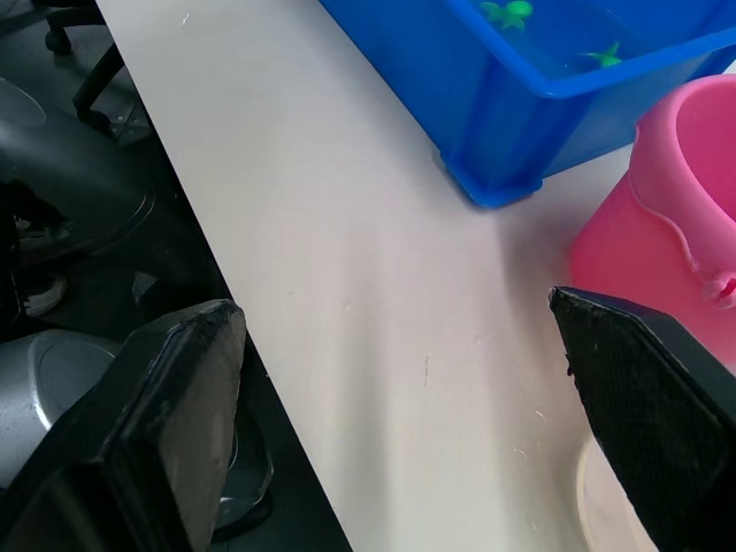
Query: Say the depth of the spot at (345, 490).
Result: 19.3 cm
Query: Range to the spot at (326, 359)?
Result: 22.1 cm
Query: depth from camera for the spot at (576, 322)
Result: 8.9 cm
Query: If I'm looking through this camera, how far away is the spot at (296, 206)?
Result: 26.4 cm
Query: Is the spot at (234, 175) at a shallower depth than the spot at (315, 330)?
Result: no
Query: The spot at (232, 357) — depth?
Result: 8.6 cm
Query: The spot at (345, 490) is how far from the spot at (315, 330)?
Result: 7.5 cm
